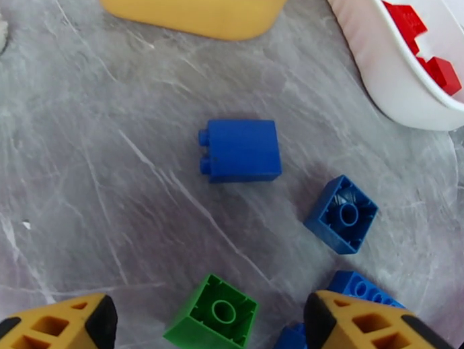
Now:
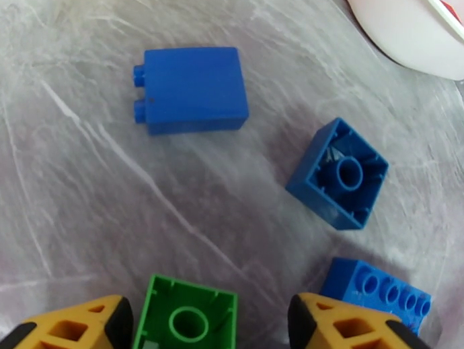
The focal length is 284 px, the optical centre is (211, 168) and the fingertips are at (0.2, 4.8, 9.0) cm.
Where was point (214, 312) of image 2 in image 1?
[241, 310]
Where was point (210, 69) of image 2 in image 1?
[256, 138]
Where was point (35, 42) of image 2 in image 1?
[109, 94]
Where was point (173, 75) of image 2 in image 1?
[230, 141]
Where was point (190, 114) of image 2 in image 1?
[242, 171]
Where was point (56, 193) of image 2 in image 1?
[136, 221]
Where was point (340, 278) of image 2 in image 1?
[339, 285]
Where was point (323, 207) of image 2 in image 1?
[329, 238]
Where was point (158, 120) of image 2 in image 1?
[219, 173]
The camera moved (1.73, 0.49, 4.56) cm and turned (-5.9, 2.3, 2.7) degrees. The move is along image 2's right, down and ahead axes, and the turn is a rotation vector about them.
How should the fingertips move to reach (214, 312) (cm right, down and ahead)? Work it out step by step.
Same point in image 1: (241, 310)
Lens distortion: too large to triangulate
Estimated depth ≈ 9.1 cm
Right of the camera ≈ 0.1 cm
Down from the camera ≈ 5.1 cm
Offset = (right, down, depth) - fingertips = (0.1, 5.1, 9.1) - (0.2, 4.8, 9.0) = (-0.1, 0.3, 0.1) cm
Would closing now pinch that exact spot? yes
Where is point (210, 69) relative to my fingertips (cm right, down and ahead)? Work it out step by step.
Same point in image 1: (256, 138)
Lens distortion: too large to triangulate
Estimated depth ≈ 10.4 cm
Right of the camera ≈ 0.0 cm
Down from the camera ≈ -3.8 cm
Offset = (right, down, depth) - fingertips = (0.0, -3.8, 10.4) - (0.2, 4.8, 9.0) = (-0.2, -8.6, 1.4) cm
Would closing now pinch that exact spot? no
